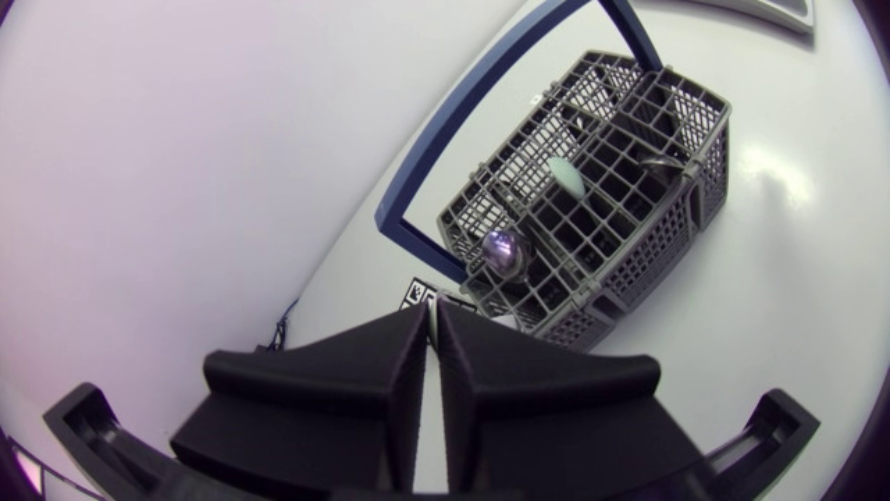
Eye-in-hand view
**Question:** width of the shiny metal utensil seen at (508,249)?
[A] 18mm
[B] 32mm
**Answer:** B

